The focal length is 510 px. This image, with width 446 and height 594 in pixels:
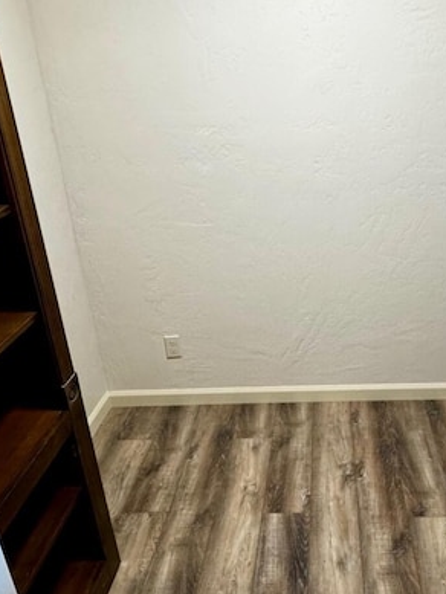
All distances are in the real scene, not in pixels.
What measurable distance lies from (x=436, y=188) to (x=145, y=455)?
169cm

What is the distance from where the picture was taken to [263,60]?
1.93m

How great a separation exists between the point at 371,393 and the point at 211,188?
1.24 metres

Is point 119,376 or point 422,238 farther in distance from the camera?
point 119,376

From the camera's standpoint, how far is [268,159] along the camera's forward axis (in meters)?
2.08

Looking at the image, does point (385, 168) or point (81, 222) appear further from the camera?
point (81, 222)

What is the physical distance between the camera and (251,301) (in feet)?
7.80

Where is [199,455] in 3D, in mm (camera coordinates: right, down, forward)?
(-73, 667, 2320)

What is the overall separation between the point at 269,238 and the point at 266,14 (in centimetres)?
89

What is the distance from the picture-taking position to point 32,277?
55.4 inches

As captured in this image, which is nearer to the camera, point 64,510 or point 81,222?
point 64,510

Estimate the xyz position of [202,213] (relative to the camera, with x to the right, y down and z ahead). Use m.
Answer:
(-0.07, -0.37, 2.23)

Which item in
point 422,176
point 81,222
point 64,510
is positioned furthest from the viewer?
point 81,222

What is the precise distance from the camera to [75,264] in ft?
7.89

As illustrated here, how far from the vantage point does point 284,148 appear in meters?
2.05

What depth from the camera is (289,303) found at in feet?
7.69

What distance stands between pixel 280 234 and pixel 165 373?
91 cm

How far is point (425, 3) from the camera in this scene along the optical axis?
1.72 meters

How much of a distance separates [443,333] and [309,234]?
80cm

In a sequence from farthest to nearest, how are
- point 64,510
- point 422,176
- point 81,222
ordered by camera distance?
1. point 81,222
2. point 422,176
3. point 64,510

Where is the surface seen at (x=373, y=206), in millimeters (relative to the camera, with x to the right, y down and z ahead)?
(647, -390, 2077)

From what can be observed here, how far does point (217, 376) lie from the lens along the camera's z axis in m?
2.57

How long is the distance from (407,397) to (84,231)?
5.51 ft
